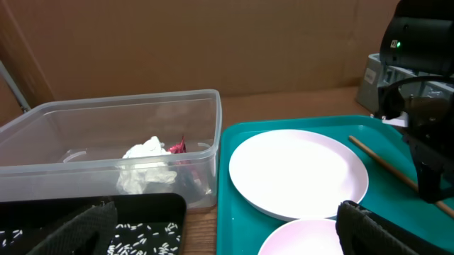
> The pinkish-white plate near (306, 236) is the target. How far do I shift sideways and vertically to align?
(A) left: 7.6 centimeters, down: 11.7 centimeters (B) left: 7.6 centimeters, up: 11.7 centimeters (C) right: 7.6 centimeters, up: 11.7 centimeters (D) right: 7.6 centimeters, down: 11.7 centimeters
(D)
> Relative to where the hand is now, is the teal tray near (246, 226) left or right?
(A) right (B) left
(A)
> Is the white tissue to the gripper's left or to its right?
(A) right (B) left
(B)
> how far ahead of the gripper tips is the pinkish-white plate near (306, 236) along its axis
(A) 4.3 centimeters (B) 14.7 centimeters (C) 8.0 centimeters
(C)
> The teal tray: how far above or below the gripper axis, as the wrist camera sees it?
(A) up: 15.3 centimeters (B) down: 15.3 centimeters
(B)
